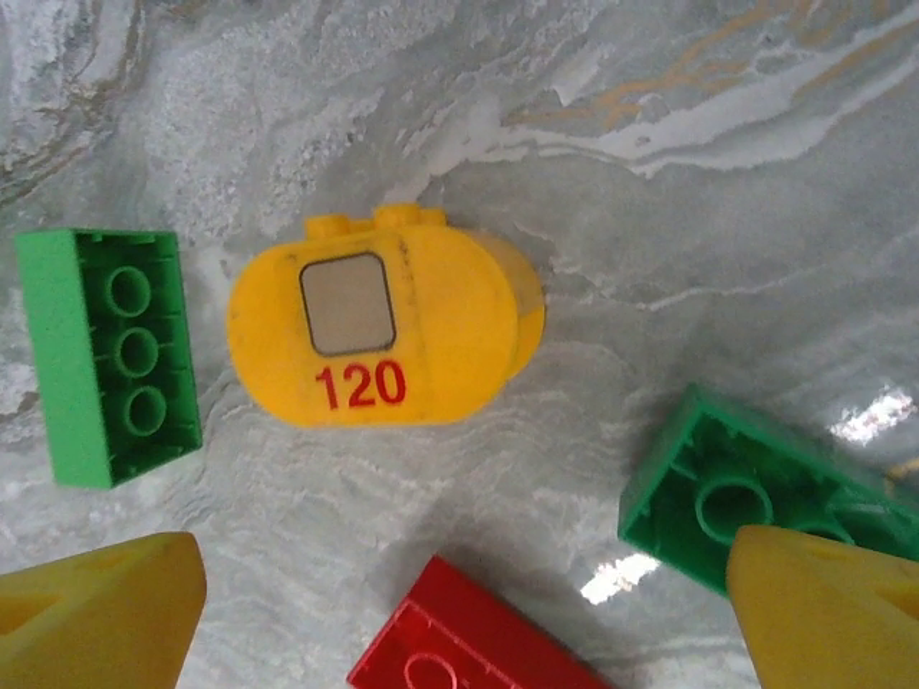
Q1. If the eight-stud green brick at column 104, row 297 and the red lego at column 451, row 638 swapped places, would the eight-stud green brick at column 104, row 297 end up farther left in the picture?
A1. No.

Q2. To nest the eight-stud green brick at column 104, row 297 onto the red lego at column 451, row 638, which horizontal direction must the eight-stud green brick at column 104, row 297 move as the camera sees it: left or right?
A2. Right.

